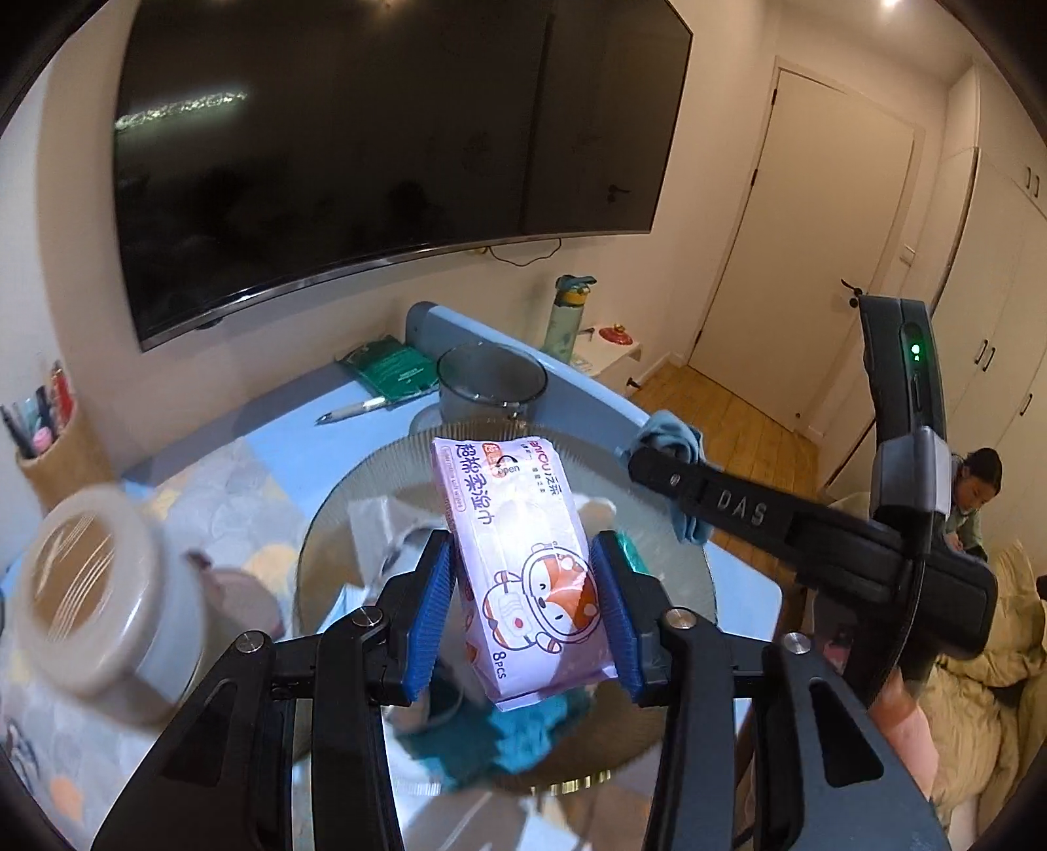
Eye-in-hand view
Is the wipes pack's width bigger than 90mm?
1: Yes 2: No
2
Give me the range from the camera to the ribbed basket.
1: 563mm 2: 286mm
2
